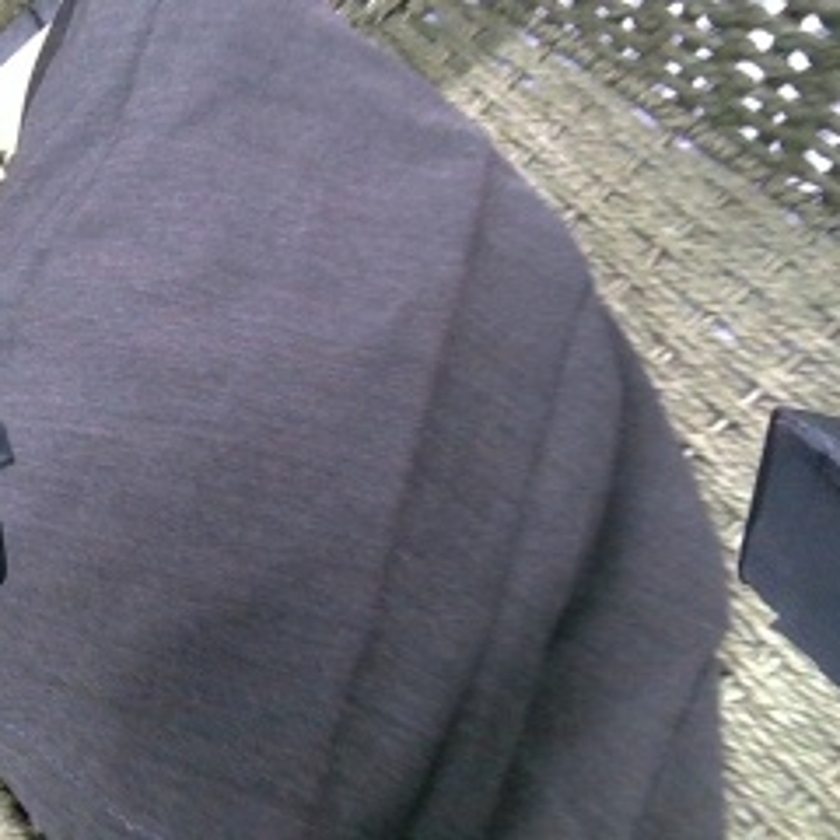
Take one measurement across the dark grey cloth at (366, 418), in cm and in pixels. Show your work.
True size ≈ 15.1 cm
Opposite edges: (1, 418), (663, 418)
Apparent size = 663 - 1 = 662 px
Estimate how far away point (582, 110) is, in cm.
24.7
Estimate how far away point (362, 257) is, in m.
0.154
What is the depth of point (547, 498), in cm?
15.0
